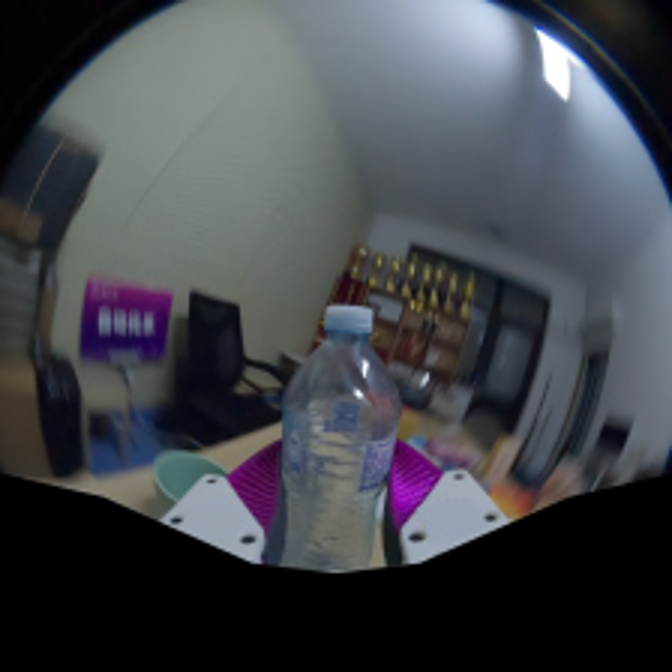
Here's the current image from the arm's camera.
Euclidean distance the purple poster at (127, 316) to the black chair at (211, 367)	0.59 m
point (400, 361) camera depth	3.18 m
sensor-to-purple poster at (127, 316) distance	1.06 m
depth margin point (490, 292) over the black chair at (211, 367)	1.77 m
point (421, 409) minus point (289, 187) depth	0.80 m
